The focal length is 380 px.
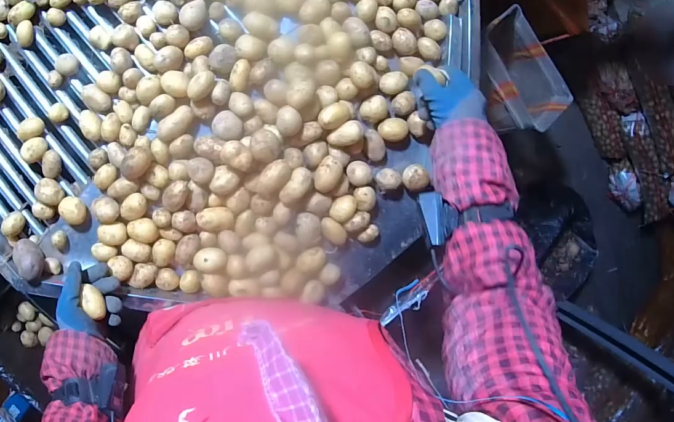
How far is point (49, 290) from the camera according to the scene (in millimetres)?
453

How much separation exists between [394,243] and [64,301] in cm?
53.8

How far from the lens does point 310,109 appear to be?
530 mm

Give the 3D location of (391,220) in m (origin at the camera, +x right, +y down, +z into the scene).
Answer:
(0.093, 0.015, 0.650)

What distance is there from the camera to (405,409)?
0.215 meters

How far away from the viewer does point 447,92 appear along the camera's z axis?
1.602ft

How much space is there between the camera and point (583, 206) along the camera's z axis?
139.7 centimetres

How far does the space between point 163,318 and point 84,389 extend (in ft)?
0.522

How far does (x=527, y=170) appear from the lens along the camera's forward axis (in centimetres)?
155.0

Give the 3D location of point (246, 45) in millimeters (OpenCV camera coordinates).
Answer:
(-122, -241, 496)

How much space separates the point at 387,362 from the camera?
0.274 metres

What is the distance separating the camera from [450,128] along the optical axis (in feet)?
1.529

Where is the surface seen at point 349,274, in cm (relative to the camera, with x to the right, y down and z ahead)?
(2.3, 10.9, 65.0)

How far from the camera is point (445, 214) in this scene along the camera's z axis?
0.448m

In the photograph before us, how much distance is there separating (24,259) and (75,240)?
0.306ft

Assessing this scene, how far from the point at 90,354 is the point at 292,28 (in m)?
0.535
